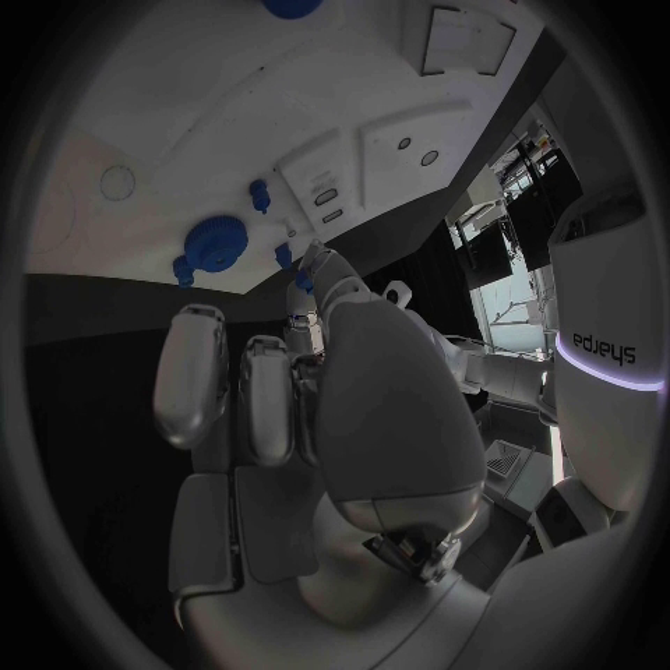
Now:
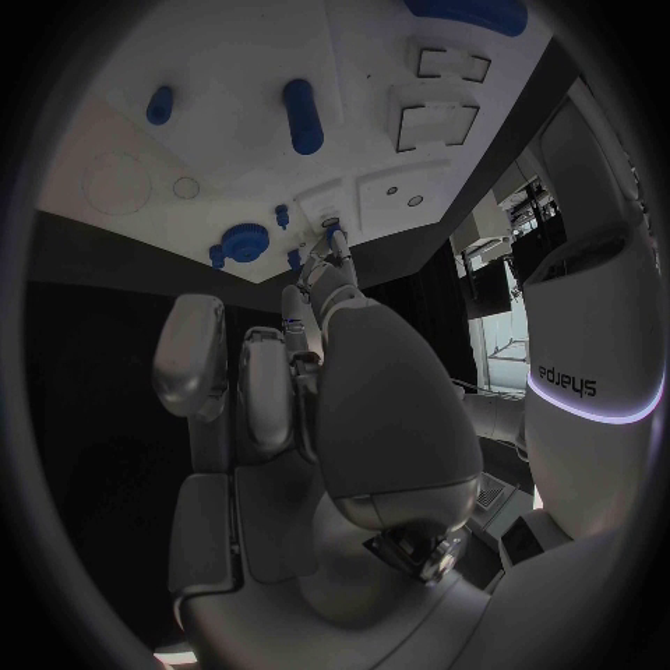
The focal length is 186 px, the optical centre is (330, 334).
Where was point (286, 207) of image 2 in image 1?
[264, 182]
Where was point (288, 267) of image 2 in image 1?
[277, 267]
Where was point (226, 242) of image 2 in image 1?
[191, 248]
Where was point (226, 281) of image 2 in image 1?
[202, 298]
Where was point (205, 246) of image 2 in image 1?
[166, 260]
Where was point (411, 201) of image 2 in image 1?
[424, 159]
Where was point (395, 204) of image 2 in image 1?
[406, 164]
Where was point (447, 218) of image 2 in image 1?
[457, 181]
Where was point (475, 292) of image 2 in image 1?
[473, 261]
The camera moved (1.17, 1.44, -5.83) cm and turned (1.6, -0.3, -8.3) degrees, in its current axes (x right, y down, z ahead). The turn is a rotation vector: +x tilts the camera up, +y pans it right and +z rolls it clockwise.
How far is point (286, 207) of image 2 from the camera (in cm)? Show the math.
Same point in image 1: (264, 182)
Lens distortion: too large to triangulate
Depth ≈ 18.3 cm
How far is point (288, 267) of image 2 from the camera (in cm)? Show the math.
Same point in image 1: (277, 267)
Lens distortion: too large to triangulate
Depth ≈ 34.3 cm
